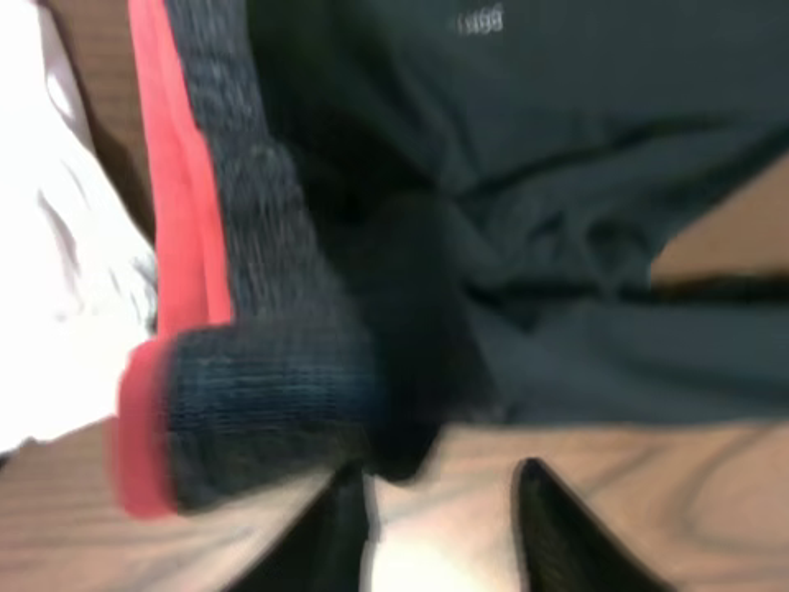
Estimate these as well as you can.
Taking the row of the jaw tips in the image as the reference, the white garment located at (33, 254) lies above it.
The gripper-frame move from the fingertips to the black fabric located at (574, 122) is 7.5 centimetres right, 2.7 centimetres up and 24.9 centimetres forward.
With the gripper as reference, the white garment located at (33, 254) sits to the left.
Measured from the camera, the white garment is 20.2 centimetres away.
